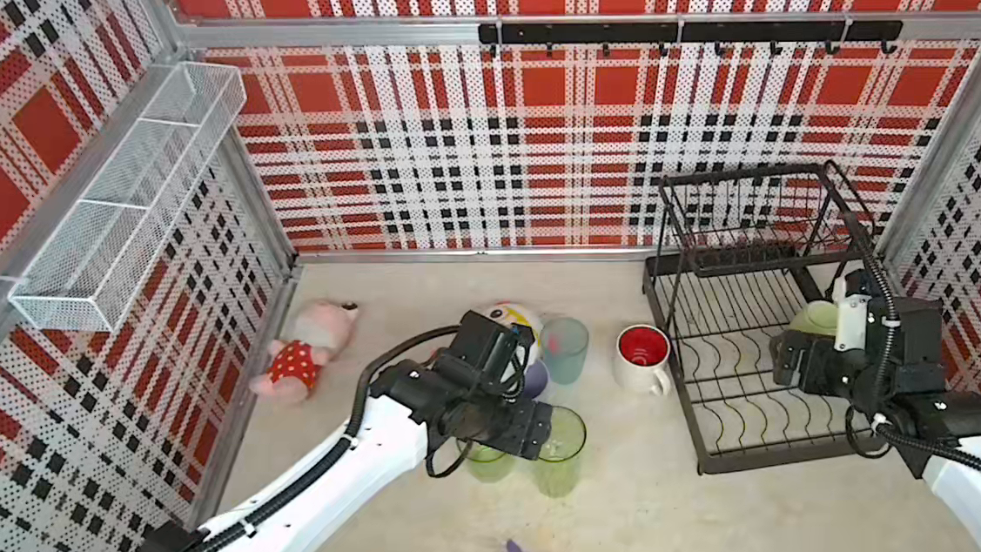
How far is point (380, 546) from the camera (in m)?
0.887
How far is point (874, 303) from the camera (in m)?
0.634
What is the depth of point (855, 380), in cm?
66.7
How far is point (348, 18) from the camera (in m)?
0.912
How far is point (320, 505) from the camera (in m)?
0.467
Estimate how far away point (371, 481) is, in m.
0.516
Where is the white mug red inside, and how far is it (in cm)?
(641, 351), 106.4 cm
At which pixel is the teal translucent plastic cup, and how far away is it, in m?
(564, 343), 1.034 m
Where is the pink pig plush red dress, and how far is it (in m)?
(297, 360), 1.005 m
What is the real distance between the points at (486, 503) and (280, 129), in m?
0.697
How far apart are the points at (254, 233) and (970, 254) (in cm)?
123.9
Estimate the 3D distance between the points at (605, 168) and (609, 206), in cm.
10.0
